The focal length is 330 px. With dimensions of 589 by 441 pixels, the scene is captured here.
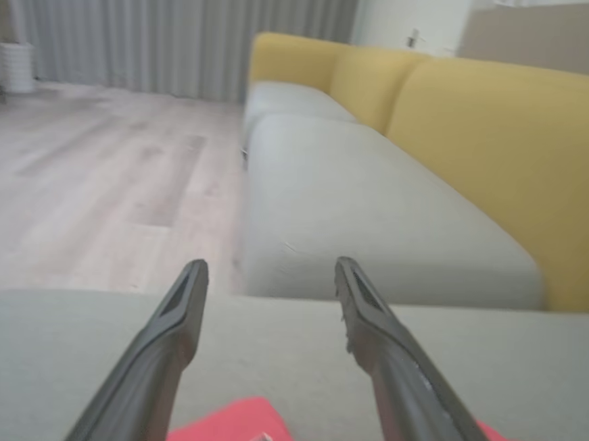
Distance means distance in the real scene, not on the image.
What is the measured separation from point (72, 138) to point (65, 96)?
126.5 centimetres

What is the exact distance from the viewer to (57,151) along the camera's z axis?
1637 millimetres

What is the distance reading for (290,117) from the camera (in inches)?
55.01

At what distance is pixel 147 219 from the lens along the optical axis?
1.200 metres

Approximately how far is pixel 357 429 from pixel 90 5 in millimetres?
4015

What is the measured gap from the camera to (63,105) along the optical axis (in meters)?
2.437

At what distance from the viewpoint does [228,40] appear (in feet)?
10.930

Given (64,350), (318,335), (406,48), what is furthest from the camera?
(406,48)

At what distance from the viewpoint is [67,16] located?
9.823 ft

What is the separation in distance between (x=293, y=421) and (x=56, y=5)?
161.71 inches

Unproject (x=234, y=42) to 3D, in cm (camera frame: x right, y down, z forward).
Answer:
(-60.5, -178.8, 335.0)

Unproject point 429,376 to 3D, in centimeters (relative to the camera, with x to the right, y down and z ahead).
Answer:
(2.7, 3.1, 6.6)

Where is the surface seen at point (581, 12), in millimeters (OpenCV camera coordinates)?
(887, -646, 1065)

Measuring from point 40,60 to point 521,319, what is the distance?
14.056ft

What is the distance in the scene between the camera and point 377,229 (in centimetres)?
63.8

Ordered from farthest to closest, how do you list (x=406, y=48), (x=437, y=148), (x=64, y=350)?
(x=406, y=48)
(x=437, y=148)
(x=64, y=350)

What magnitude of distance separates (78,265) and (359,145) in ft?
3.129

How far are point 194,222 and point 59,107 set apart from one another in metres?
2.011

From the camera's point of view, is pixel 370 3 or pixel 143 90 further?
pixel 143 90

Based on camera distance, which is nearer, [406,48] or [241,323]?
[241,323]

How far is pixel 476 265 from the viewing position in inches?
24.54

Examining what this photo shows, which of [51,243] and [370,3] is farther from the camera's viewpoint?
[370,3]

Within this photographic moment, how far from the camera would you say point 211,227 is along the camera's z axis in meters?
1.226
